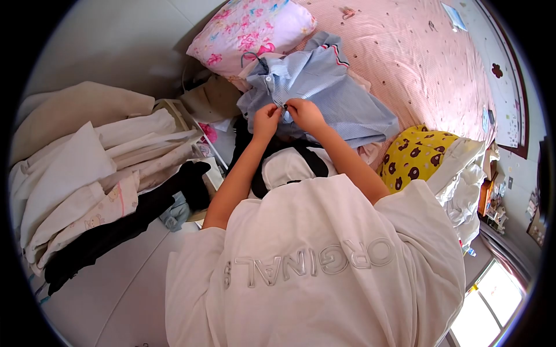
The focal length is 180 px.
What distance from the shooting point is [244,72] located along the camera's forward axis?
0.49 meters

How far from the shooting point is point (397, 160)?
549 millimetres

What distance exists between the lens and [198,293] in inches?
6.34

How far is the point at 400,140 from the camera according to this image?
0.59m

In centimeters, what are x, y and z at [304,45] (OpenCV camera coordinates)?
(9.5, -51.8, 52.7)

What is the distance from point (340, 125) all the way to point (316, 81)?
0.491 feet

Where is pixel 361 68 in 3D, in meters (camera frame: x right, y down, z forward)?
(0.330, -0.457, 0.554)

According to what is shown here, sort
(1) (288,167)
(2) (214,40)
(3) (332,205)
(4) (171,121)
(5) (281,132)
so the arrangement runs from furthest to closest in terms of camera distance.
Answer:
1. (5) (281,132)
2. (4) (171,121)
3. (2) (214,40)
4. (1) (288,167)
5. (3) (332,205)

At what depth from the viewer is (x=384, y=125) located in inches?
18.24

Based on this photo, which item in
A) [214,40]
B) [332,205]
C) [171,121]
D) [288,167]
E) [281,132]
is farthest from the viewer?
[281,132]

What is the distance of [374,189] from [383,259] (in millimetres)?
219

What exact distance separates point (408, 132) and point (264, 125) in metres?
0.62

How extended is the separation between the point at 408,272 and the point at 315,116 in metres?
0.34

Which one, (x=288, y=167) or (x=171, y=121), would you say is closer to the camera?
(x=288, y=167)

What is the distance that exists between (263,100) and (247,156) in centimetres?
23.2

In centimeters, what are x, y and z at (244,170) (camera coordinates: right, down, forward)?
(-7.2, -2.3, 36.8)

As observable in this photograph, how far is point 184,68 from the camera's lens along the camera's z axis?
688 millimetres

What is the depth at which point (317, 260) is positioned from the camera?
0.558ft

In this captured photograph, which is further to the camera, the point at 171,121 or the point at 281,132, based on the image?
the point at 281,132

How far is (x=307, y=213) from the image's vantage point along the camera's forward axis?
210 millimetres

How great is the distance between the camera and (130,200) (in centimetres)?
24.9

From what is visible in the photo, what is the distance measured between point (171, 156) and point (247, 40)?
0.45 meters
